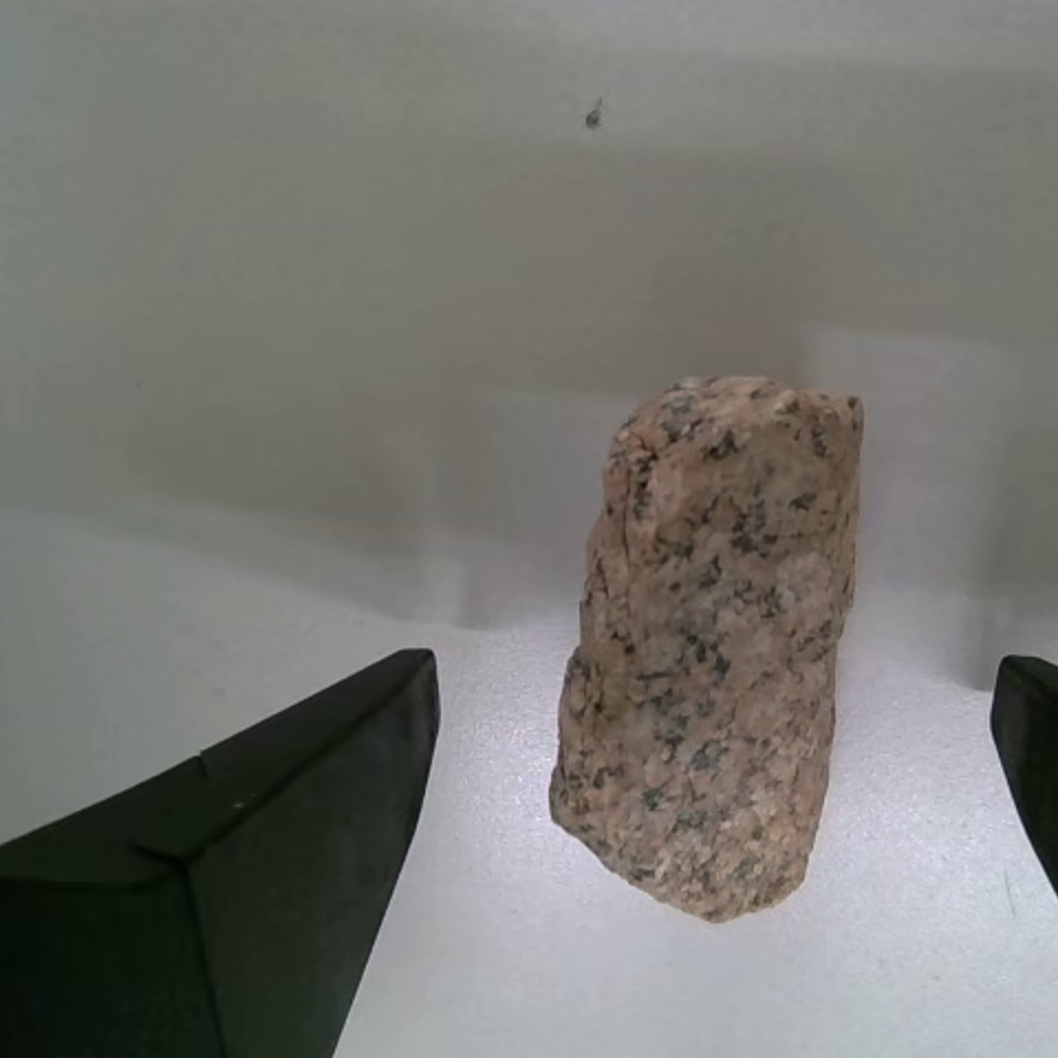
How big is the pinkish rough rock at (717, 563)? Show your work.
Real size ≈ 5.5 cm
Opposite edges: (672, 904), (742, 377)
Apparent size = sqrt((742 - 672)^2 + (904 - 377)^2) = 532 px
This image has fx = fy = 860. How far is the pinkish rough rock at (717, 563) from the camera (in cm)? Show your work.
Distance from the camera = focal length * real size / apparent size = 860 * 5.5 / 532 = 8.9 cm
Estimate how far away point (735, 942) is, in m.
0.128
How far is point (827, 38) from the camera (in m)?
0.097
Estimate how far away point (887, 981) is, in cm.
12.6
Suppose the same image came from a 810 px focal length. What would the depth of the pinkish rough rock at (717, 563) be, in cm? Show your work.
Distance from the camera = focal length * real size / apparent size = 810 * 5.5 / 532 = 8.4 cm
